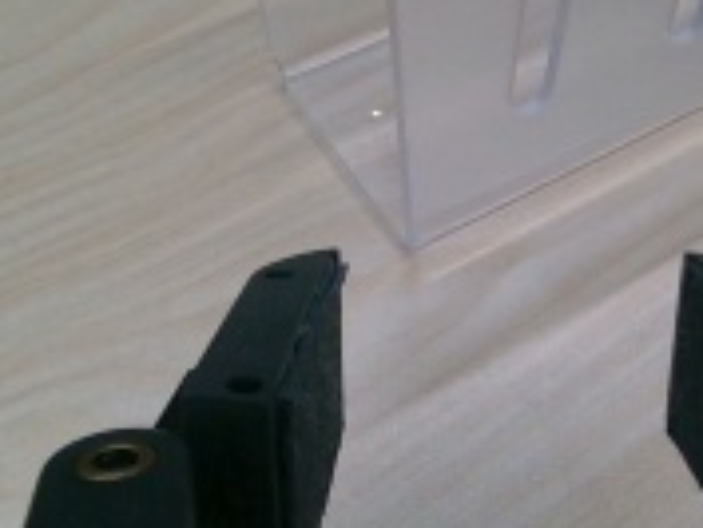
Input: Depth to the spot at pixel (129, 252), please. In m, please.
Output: 0.192
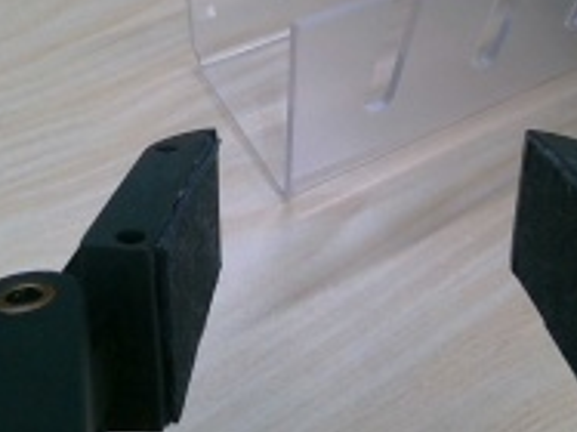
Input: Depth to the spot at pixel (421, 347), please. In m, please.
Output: 0.176
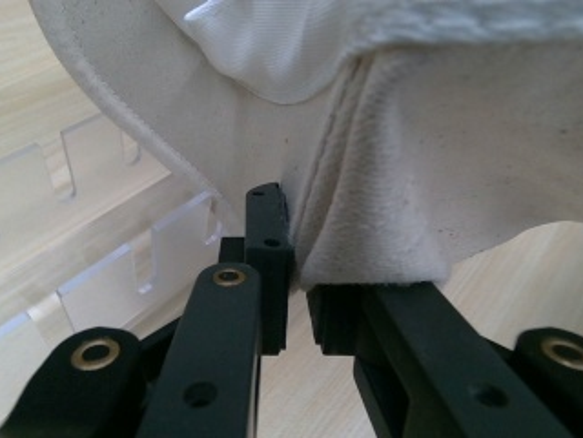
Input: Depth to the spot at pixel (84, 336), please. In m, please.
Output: 0.061
